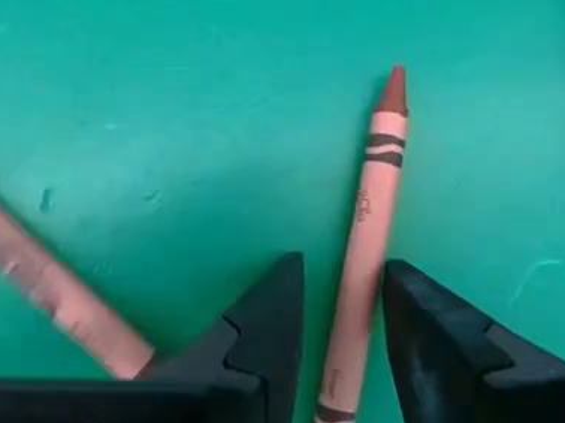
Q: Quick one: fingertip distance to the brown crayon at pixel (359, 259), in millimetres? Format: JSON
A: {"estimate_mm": 11}
